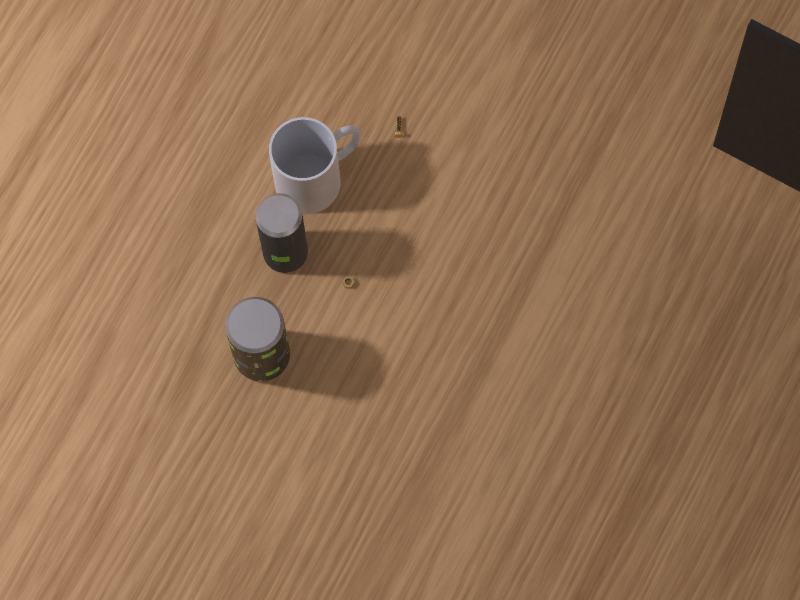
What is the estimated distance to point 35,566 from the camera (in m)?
2.778

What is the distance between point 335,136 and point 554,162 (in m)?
0.274

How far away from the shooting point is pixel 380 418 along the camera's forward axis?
111.24 inches

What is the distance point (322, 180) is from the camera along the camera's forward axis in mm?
2817

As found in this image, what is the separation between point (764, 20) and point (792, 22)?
34 millimetres

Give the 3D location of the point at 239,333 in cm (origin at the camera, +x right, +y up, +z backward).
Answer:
(-17.9, -3.7, -273.2)

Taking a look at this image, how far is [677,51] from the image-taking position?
9.713 ft

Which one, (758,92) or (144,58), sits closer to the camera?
(758,92)

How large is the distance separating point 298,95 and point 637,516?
0.649 meters

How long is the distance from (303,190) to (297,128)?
0.075 m

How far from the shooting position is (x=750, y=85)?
261.8 centimetres

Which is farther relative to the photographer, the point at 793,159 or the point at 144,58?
the point at 144,58

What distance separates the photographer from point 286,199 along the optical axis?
2767mm

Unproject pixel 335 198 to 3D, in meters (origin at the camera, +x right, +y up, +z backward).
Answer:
(-0.076, 0.120, -2.908)

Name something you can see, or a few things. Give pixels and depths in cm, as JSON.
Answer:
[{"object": "can", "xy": [257, 338], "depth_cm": 273.0}]

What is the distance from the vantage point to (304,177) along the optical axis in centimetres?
291.4

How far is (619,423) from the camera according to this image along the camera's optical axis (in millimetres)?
2819

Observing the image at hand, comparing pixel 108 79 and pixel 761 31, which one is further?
pixel 108 79
